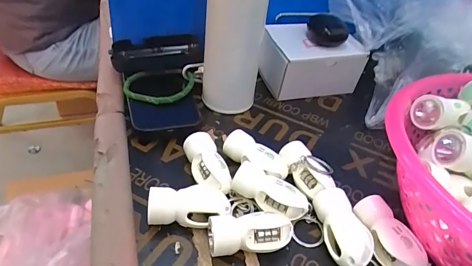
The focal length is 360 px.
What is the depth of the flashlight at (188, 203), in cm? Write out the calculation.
Endpoints: (147, 205), (231, 209)
Physical span ≈ 6.9 cm
Span in the image = √((231 - 147)² + (209 - 205)²) = 84 px
Distance = focal length × physical span / span in the image = 360 × 6.9 / 84 = 29.6 cm
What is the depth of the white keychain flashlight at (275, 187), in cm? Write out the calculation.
Endpoints: (235, 173), (306, 213)
Physical span ≈ 7.2 cm
Span in the image = √((306 - 235)² + (213 - 173)²) = 81 px
Distance = focal length × physical span / span in the image = 360 × 7.2 / 81 = 32.0 cm
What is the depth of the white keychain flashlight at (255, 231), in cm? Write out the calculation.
Endpoints: (208, 236), (293, 229)
Physical span ≈ 6.6 cm
Span in the image = √((293 - 208)² + (236 - 229)²) = 85 px
Distance = focal length × physical span / span in the image = 360 × 6.6 / 85 = 28.0 cm
